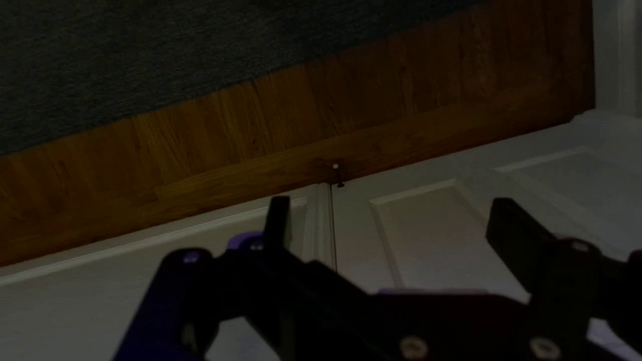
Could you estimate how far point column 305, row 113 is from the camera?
Somewhere near 118.8cm.
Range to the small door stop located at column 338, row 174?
Roughly 120.7cm from the viewpoint.
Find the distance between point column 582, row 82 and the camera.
Maybe 116.4cm.
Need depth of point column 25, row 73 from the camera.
Close to 113.0cm.
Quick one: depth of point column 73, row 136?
The camera is 120.2cm from point column 73, row 136.
